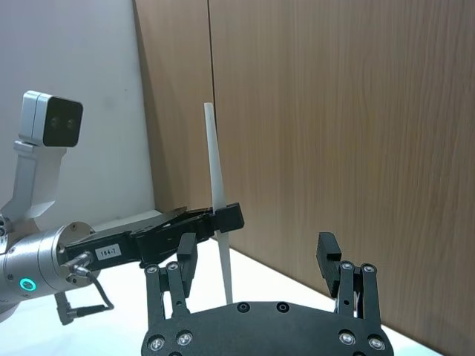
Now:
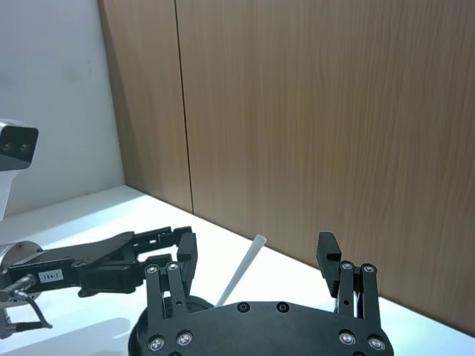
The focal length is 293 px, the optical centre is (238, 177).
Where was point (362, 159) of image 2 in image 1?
[414, 190]
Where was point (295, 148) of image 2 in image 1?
[335, 177]
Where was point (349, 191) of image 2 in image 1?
[398, 226]
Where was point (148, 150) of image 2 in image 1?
[178, 175]
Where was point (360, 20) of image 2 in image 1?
[410, 39]
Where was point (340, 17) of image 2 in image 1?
[386, 37]
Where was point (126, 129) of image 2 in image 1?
[158, 154]
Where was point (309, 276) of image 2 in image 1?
hidden
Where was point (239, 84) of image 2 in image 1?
[274, 109]
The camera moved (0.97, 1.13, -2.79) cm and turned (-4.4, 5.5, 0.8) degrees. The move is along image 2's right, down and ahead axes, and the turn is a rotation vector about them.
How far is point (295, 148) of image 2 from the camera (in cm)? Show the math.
Match in image 1: (335, 177)
Lens distortion: small
Corrected for the turn = (335, 177) rotated by (4.4, -5.5, -0.8) degrees = (305, 154)
Shift in x = 305 - 295 = 10 px
Pixels from centre = 305 - 238 = 67 px
Depth = (focal length × move right - pixels from centre × move ahead) / shift = (293 × 0.97 - 67 × (-2.79)) / 10 = (284.21 - (-186.93)) / 10 = 471.14 / 10 = 47.1 cm
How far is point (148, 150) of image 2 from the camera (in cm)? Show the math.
Match in image 1: (178, 175)
Lens distortion: small
Corrected for the turn = (178, 175) rotated by (4.4, -5.5, -0.8) degrees = (148, 153)
Shift in y = 153 - 150 = 3 px, too small to triangulate
Depth ≈ 82.6 cm
